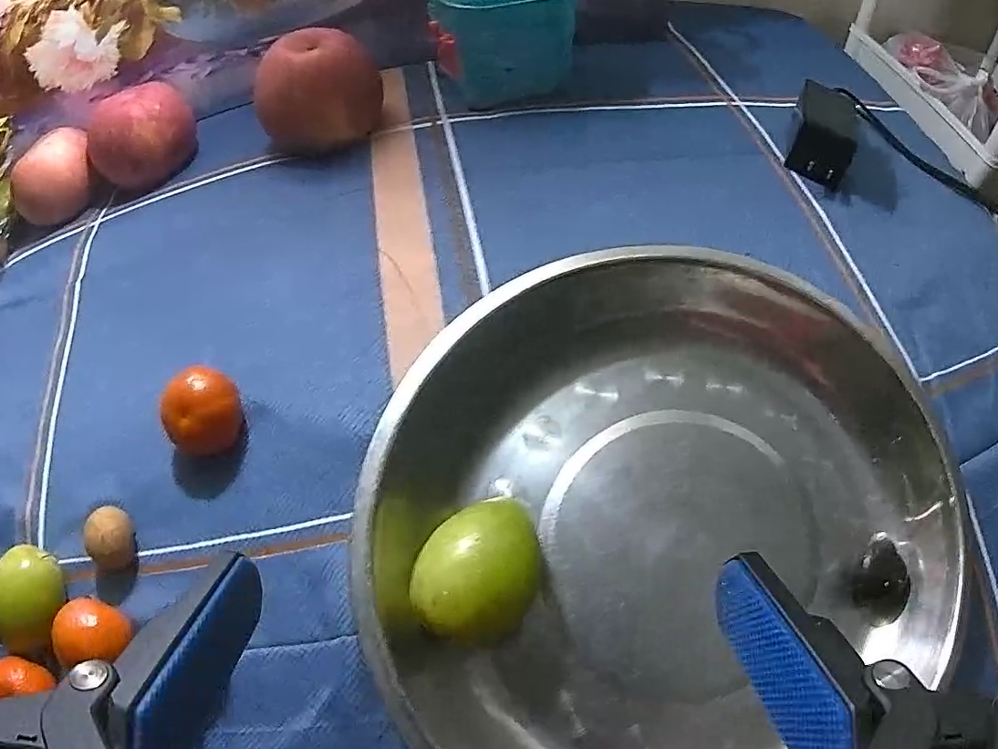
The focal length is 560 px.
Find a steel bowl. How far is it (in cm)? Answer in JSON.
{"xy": [677, 411], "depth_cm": 22.2}
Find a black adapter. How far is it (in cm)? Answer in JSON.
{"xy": [824, 140], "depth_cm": 25.7}
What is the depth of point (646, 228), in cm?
26.5
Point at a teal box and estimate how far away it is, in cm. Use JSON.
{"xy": [504, 21], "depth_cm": 26.2}
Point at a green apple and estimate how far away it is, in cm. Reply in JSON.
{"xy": [474, 577], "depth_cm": 16.3}
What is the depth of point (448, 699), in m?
0.163
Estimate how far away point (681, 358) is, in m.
0.230
